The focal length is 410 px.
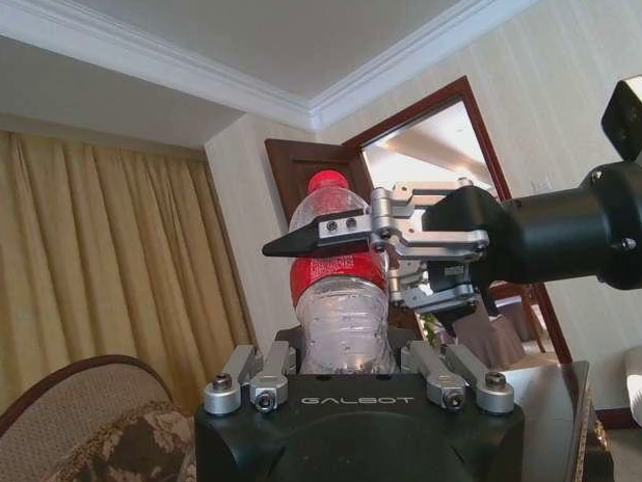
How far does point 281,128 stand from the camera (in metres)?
2.708

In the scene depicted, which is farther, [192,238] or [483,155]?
[192,238]

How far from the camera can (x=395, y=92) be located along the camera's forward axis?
8.749 feet

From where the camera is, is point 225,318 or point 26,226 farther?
point 225,318

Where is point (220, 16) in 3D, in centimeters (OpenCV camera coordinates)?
(-48.5, -109.0, 197.8)

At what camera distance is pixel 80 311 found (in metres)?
2.145

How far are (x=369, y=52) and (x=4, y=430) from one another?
2604 millimetres

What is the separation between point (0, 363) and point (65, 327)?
0.297 meters

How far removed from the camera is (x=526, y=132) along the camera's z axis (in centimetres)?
222.3

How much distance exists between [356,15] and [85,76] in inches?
54.93

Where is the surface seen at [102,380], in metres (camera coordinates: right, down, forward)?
(-0.844, 0.540, 1.570)

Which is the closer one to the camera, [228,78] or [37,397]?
[37,397]

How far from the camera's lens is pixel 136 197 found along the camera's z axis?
8.712 feet

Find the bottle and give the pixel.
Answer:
(338, 302)

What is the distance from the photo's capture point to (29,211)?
2.115 metres

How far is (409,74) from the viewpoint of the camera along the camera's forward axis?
259.7cm

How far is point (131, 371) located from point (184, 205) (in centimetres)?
150.5

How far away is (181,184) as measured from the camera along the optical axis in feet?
9.741
